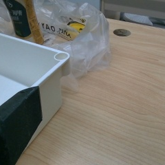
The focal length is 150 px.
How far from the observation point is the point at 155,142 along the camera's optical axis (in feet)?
0.597

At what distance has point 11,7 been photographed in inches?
11.90

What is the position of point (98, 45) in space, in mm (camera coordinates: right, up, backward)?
(30, 69, -275)

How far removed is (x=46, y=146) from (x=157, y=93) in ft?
0.621

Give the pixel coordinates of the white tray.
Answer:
(48, 69)

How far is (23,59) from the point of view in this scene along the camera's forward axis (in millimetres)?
235

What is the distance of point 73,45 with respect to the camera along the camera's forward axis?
25.7 centimetres

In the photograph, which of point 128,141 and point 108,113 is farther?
point 108,113

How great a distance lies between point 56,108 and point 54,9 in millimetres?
264

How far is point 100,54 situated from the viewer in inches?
11.07

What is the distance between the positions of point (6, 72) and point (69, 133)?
168mm

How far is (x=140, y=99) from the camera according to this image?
0.236 metres

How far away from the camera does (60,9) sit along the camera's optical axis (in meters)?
0.355

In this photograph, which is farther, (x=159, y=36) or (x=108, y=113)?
(x=159, y=36)

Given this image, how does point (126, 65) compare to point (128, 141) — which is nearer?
point (128, 141)

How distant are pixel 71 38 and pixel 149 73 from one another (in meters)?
0.190

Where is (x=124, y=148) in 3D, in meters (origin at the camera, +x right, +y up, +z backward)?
(0.052, -0.081, -0.180)

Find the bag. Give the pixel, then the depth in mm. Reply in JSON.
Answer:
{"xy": [83, 31], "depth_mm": 262}

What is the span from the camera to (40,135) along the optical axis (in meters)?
0.201
